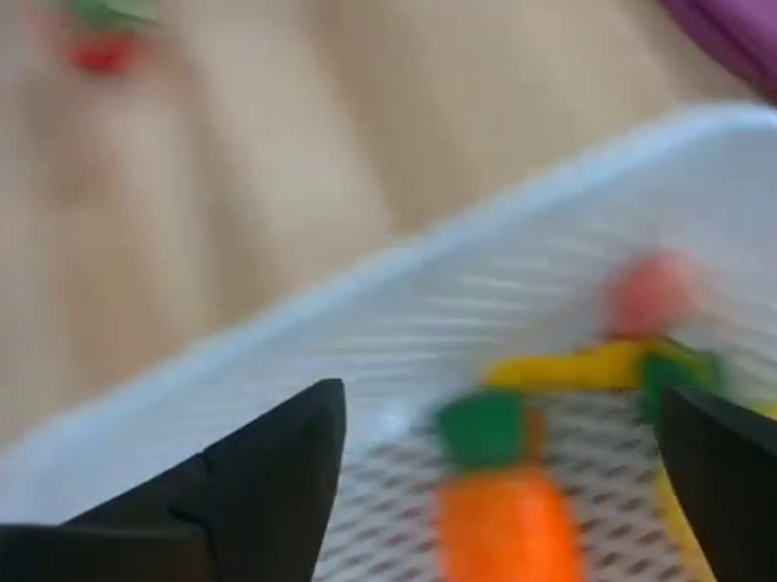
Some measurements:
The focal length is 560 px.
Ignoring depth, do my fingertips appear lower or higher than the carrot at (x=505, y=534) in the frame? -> In the frame, the fingertips appear higher than the carrot at (x=505, y=534).
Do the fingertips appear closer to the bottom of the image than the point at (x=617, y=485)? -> No.
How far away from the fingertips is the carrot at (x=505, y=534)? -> I estimate 6.8 cm.
